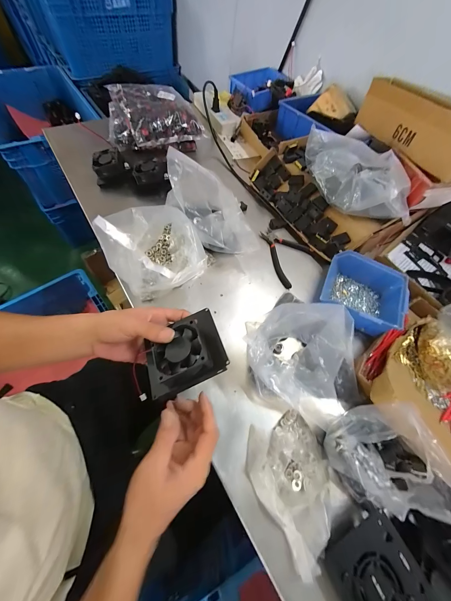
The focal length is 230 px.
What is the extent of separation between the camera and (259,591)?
78.1 centimetres

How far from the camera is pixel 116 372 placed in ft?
1.662

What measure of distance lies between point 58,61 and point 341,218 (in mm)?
1912

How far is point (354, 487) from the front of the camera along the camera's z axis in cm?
31.5

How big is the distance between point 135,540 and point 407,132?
825mm

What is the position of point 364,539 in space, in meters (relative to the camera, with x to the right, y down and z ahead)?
(0.165, 0.280, 0.289)

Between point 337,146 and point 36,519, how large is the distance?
2.522 ft

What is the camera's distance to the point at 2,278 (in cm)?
129.5

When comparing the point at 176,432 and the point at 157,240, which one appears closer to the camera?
the point at 176,432

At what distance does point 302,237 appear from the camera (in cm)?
51.0

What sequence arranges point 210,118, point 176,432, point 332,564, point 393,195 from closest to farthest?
1. point 176,432
2. point 332,564
3. point 393,195
4. point 210,118

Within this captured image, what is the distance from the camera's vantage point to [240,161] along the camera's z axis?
636mm

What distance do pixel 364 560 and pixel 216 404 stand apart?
0.238 meters

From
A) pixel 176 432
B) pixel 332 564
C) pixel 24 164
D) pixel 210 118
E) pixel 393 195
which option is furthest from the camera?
pixel 24 164

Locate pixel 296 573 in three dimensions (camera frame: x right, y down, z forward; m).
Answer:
(0.084, 0.315, 0.288)

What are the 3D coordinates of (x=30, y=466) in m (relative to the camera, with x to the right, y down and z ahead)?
(-0.249, 0.211, 0.317)

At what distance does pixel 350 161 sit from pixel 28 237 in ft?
7.509

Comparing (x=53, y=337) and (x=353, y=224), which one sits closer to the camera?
(x=53, y=337)

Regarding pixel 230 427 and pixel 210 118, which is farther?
pixel 210 118

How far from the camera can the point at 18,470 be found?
300 mm

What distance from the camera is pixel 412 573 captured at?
0.277 m

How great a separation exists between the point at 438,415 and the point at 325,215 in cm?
40.9

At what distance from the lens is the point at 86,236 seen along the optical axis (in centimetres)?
128.2
